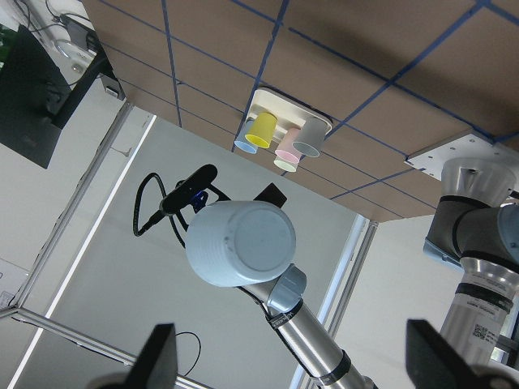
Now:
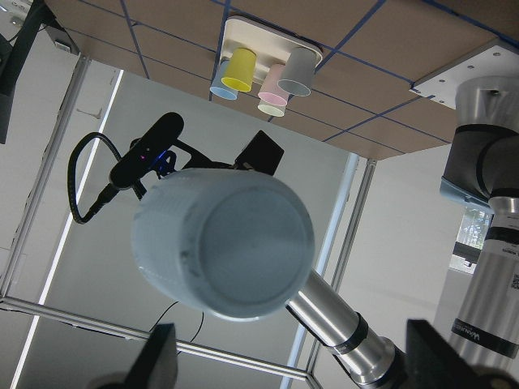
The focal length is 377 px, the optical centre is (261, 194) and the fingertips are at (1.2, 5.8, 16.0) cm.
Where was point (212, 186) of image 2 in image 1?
[243, 203]
